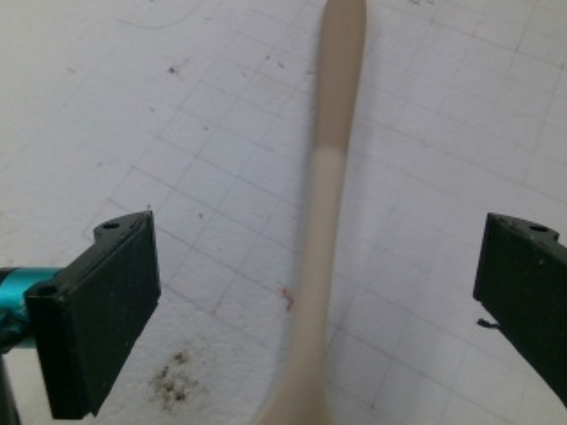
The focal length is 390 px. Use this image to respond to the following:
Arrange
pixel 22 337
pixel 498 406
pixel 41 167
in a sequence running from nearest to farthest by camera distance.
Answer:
pixel 22 337, pixel 498 406, pixel 41 167

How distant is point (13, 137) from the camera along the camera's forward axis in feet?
0.64

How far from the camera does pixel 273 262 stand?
0.551 feet

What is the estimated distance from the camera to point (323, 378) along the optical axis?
150 mm

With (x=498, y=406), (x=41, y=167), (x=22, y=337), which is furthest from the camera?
(x=41, y=167)

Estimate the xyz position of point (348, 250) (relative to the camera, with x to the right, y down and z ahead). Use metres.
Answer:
(0.028, 0.017, 0.169)

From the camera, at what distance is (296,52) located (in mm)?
213

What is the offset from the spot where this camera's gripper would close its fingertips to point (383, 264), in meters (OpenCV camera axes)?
(0.035, 0.015, 0.053)

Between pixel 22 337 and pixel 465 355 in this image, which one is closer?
pixel 22 337

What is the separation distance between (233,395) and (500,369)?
105 millimetres

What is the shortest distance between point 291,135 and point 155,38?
103mm

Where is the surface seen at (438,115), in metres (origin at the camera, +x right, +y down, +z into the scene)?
(0.078, -0.049, 0.195)

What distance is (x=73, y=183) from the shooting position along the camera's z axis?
0.606 ft

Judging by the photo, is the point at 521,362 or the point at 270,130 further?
the point at 270,130

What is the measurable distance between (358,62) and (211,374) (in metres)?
0.17

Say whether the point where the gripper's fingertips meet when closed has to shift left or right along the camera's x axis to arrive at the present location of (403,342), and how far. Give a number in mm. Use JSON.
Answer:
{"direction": "right", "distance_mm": 40}

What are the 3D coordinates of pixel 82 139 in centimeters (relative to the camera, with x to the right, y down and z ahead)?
(-10.3, -3.8, 19.4)

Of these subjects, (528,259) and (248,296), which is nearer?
(528,259)

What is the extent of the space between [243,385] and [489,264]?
10.2 cm

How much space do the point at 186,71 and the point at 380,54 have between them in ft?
0.35

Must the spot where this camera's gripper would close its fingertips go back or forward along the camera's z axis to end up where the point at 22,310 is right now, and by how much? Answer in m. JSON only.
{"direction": "back", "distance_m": 0.046}

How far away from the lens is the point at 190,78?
8.16 inches

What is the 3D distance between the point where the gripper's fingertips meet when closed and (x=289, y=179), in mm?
73

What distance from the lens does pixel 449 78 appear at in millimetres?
204

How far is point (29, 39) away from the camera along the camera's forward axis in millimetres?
221

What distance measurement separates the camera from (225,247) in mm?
171

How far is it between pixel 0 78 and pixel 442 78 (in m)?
0.24
